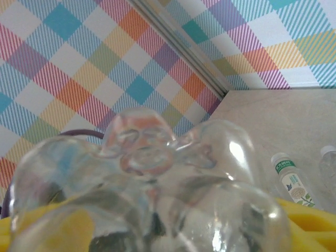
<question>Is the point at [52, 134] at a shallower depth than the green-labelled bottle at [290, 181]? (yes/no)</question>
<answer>no</answer>
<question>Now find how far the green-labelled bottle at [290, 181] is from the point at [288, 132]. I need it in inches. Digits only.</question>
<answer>7.4</answer>
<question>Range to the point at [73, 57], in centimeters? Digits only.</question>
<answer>71.4</answer>
